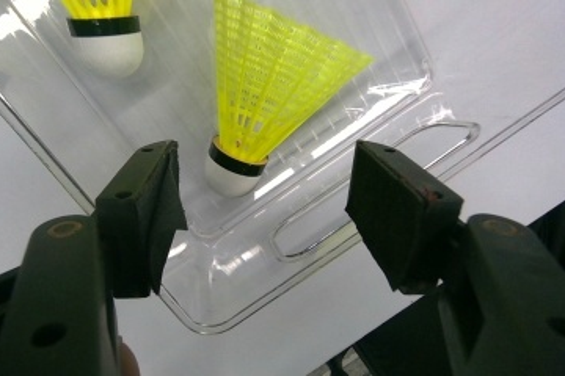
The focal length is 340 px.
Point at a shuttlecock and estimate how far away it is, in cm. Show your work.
Location: (102, 24)
Edges: (75, 42), (140, 30)
Apparent size = sqrt((140 - 75)**2 + (42 - 30)**2) = 66 px
Actual size ~ 2.4 cm
Distance = focal length * actual size / apparent size = 340 * 2.4 / 66 = 12.4 cm
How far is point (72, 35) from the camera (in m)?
0.124
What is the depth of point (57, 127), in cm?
15.6
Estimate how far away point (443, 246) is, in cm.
8.1
